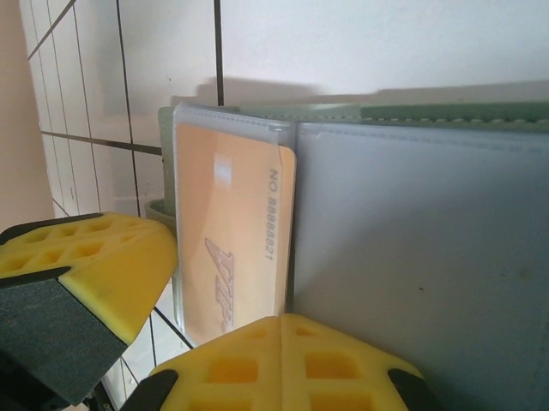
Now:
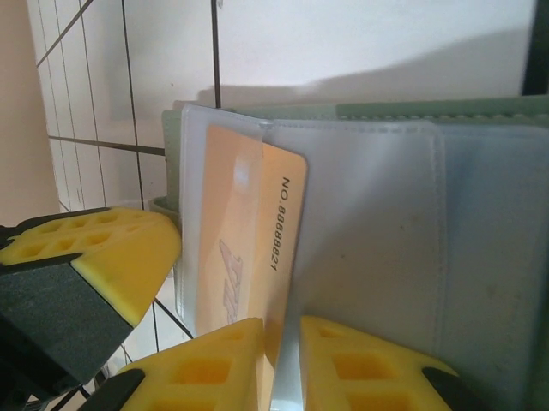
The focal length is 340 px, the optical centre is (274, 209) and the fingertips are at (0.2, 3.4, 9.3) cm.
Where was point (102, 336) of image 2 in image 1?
[94, 355]
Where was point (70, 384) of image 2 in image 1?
[59, 405]
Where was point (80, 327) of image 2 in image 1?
[69, 346]
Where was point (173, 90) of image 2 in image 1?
[171, 85]
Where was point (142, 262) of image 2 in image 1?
[139, 272]
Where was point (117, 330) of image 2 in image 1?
[111, 349]
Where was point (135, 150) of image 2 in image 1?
[131, 148]
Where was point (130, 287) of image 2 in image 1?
[126, 300]
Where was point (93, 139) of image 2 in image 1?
[87, 136]
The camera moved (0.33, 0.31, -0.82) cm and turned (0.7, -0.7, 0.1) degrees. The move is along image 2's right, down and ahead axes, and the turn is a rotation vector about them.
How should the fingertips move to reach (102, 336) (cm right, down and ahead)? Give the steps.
Match in image 1: (94, 355)
Lens distortion: too large to triangulate
Depth ≈ 12.7 cm
Right of the camera = (x - centre x) × depth / focal length = (102 - 274) × 12.7 / 340 = -6.4 cm
Down from the camera = (y - centre y) × depth / focal length = (336 - 209) × 12.7 / 340 = 4.7 cm
From the fingertips = (right, down, depth) - fingertips = (-6.4, 4.7, 12.7) - (0.2, 3.4, 9.3) = (-6.6, 1.3, 3.4) cm
Would closing now pinch that exact spot? no
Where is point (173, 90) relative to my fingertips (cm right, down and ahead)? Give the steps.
Match in image 1: (171, 85)
Lens distortion: small
Without the rotation = (171, 85) rotated by (-0.7, 0.7, -0.1) degrees = (176, 90)
Shift in x = 176 - 173 = 3 px, too small to triangulate
Depth ≈ 15.5 cm
Right of the camera = (x - centre x) × depth / focal length = (173 - 274) × 15.5 / 340 = -4.6 cm
Down from the camera = (y - centre y) × depth / focal length = (90 - 209) × 15.5 / 340 = -5.4 cm
From the fingertips = (right, down, depth) - fingertips = (-4.6, -5.4, 15.5) - (0.2, 3.4, 9.3) = (-4.8, -8.8, 6.2) cm
Would closing now pinch that exact spot? no
